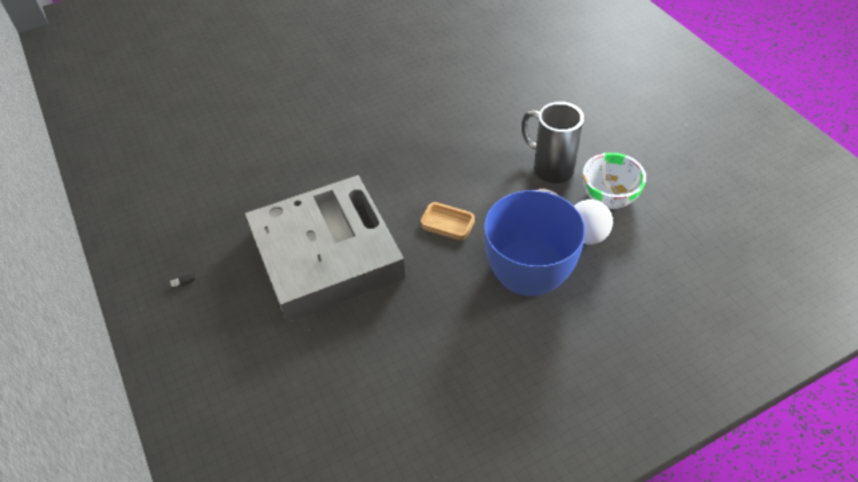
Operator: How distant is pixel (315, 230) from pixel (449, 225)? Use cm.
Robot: 21
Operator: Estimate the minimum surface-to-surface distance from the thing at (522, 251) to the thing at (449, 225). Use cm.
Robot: 5
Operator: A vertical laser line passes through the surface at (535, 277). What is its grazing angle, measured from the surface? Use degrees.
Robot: 4
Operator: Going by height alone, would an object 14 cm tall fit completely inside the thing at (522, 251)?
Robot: No.
